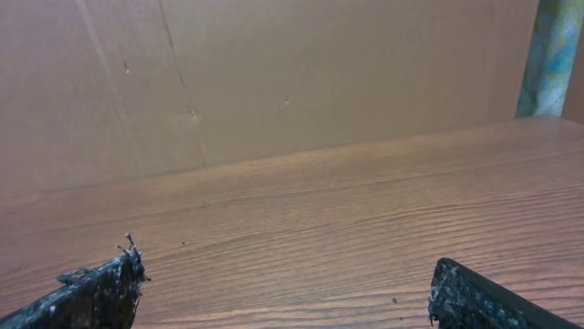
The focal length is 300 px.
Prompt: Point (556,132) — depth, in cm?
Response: Close to 53 centimetres.

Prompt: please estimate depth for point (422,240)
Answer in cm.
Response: Roughly 35 centimetres.

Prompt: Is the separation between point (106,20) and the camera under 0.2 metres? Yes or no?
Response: No.

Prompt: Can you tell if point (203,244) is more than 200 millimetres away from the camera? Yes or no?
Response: Yes.

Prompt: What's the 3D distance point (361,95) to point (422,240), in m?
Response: approx 0.33 metres

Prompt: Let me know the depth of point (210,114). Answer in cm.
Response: The camera is 60 centimetres from point (210,114).

